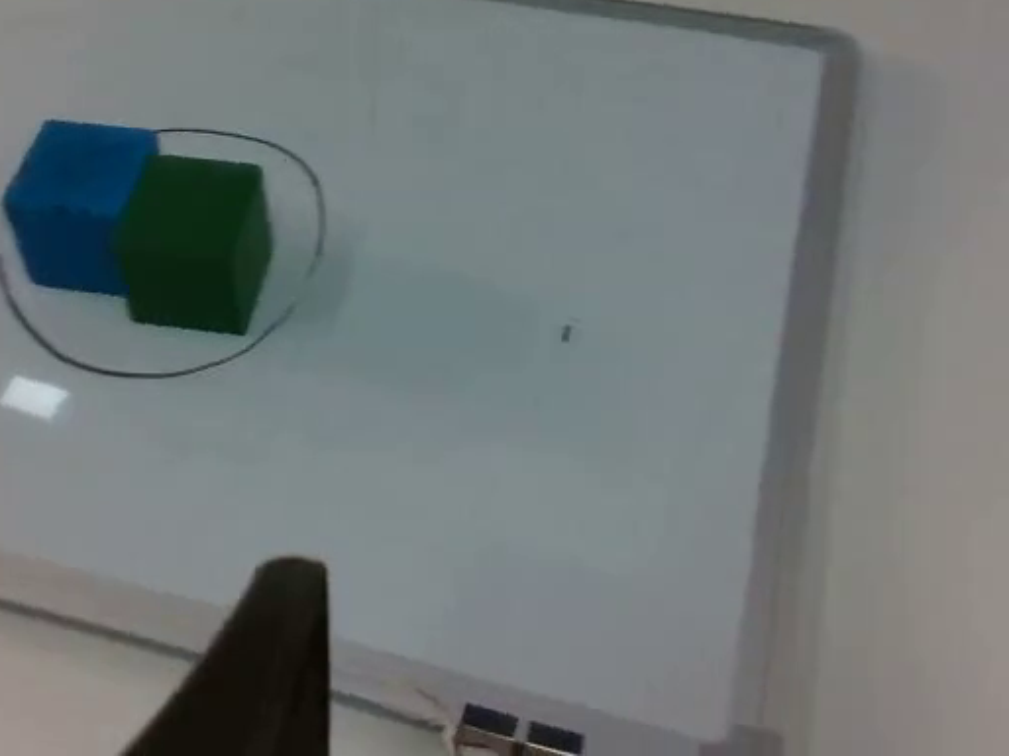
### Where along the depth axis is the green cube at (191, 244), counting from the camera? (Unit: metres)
From the viewpoint of this photo, the green cube at (191, 244) is 0.456 m away.

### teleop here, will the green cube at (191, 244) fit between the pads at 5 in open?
Yes

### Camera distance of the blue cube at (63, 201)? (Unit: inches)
The range from the camera to the blue cube at (63, 201) is 18.5 in.

